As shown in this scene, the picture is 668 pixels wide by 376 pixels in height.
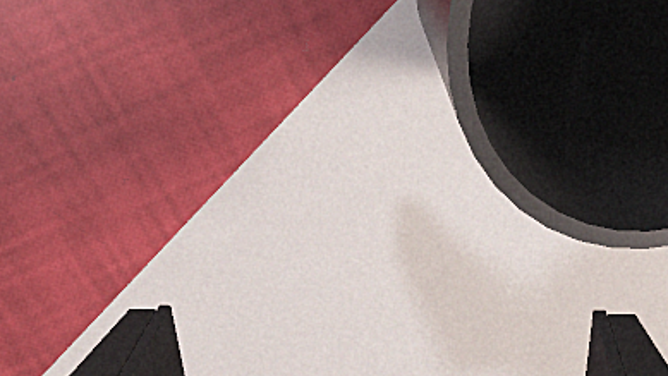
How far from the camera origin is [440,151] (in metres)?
0.215

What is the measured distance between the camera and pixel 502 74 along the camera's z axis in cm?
19.7

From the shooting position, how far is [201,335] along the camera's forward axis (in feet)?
0.759

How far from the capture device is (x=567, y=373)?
24.1 centimetres

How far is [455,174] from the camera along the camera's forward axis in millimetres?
218

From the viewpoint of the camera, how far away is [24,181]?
0.214 meters

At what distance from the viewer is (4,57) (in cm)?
20.4

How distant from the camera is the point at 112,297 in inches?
8.92
